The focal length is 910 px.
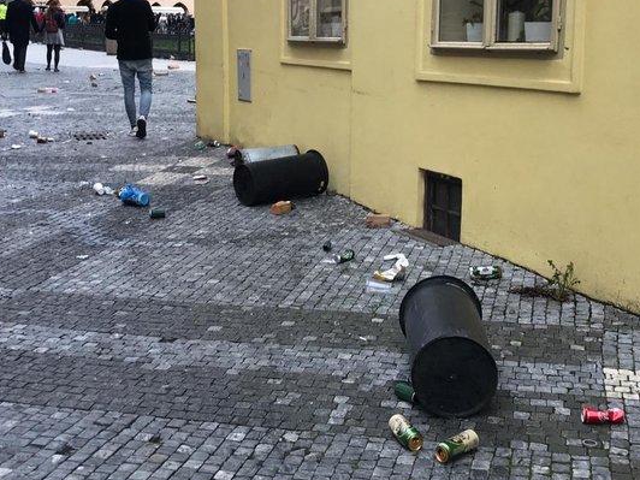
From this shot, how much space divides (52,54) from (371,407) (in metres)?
24.3

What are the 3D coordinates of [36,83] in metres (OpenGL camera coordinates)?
(-5.94, 3.29, -19.26)

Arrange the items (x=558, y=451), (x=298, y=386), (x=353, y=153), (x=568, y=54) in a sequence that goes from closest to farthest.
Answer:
1. (x=558, y=451)
2. (x=298, y=386)
3. (x=568, y=54)
4. (x=353, y=153)

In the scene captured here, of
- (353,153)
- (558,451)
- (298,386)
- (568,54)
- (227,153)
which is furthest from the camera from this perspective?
(227,153)

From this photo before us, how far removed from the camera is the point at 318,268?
18.6 ft

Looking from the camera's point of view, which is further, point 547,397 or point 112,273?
point 112,273

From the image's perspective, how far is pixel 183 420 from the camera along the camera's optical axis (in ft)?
12.1

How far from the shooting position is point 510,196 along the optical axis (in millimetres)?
5475

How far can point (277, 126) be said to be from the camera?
8691mm

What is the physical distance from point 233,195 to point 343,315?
124 inches

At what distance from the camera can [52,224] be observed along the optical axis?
693 centimetres

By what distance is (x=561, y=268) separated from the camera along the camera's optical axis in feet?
16.8

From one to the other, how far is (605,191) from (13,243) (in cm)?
399

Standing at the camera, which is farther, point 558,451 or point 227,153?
point 227,153

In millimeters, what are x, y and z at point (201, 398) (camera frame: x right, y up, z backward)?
(-491, -658, -3880)

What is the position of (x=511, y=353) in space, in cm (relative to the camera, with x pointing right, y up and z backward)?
(90, -53, -427)

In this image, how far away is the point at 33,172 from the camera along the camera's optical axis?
907 centimetres

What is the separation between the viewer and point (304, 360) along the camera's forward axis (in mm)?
4254

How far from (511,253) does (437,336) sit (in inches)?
82.5

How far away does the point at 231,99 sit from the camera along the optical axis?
9.85 metres

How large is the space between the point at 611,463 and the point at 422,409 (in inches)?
30.4

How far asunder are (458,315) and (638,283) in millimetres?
1315

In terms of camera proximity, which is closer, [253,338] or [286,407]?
[286,407]
